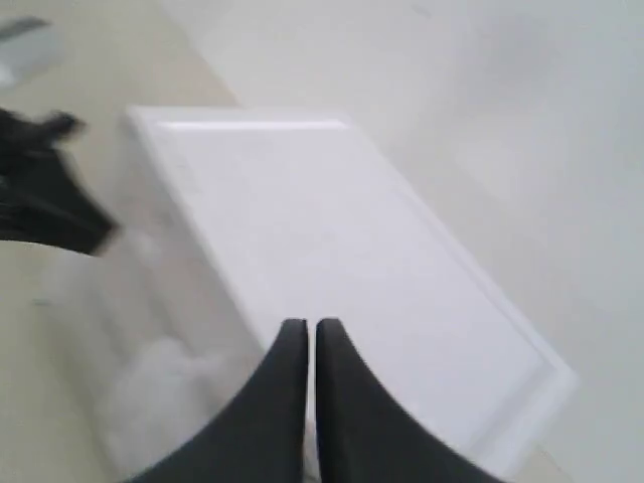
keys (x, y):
not in the image
pixel (111, 382) vs the white cabinet lid at (332, 231) closest:
white cabinet lid at (332, 231)
